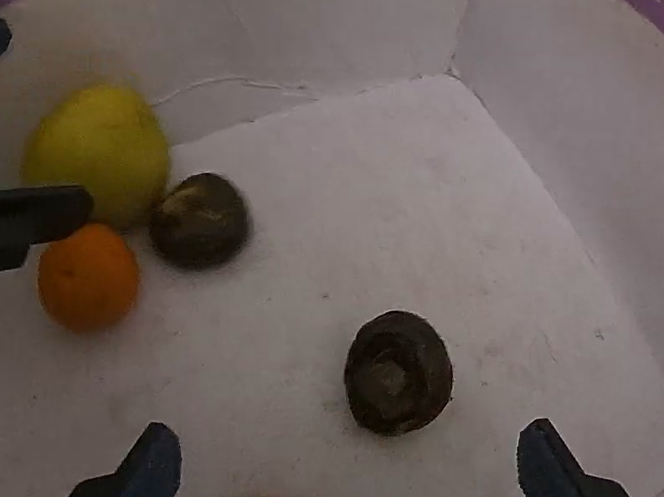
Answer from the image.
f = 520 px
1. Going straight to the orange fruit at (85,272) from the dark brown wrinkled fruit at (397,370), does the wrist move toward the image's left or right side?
left
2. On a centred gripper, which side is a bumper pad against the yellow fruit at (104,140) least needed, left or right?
right
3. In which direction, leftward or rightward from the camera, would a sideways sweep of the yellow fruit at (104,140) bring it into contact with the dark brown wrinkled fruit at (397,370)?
rightward
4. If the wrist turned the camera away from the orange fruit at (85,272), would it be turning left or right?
right
